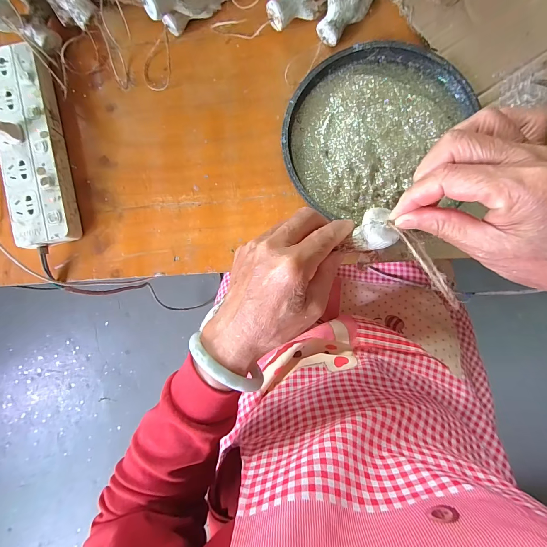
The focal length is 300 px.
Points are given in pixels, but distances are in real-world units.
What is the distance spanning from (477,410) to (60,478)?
1.299 m

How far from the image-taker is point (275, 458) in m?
0.251

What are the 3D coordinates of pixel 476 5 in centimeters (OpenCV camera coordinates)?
(25.2, -33.4, 36.1)

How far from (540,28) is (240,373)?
0.527 metres

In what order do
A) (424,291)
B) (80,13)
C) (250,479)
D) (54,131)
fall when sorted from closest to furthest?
(250,479) < (80,13) < (54,131) < (424,291)

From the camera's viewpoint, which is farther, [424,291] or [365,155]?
[424,291]

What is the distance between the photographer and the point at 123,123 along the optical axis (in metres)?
0.379

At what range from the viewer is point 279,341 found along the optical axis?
0.229 m

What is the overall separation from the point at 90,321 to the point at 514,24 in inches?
47.10

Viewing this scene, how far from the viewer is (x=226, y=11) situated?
0.377m

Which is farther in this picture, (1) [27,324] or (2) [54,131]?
(1) [27,324]

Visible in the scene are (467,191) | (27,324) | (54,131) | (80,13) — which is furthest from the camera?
(27,324)

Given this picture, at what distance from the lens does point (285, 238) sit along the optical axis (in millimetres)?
224

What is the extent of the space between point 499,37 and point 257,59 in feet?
0.982

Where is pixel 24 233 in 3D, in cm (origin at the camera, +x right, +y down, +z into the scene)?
(-30.0, -4.9, 34.8)

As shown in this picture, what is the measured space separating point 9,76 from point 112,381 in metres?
0.913

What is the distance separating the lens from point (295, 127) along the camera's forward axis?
1.218 feet

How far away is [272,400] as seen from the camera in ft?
1.172

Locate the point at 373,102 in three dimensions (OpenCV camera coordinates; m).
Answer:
(0.124, -0.213, 0.363)

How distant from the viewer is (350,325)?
0.427 m

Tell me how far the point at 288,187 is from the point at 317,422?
26.4 cm

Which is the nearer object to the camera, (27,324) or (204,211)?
(204,211)

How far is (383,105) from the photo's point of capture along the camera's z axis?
14.27 inches
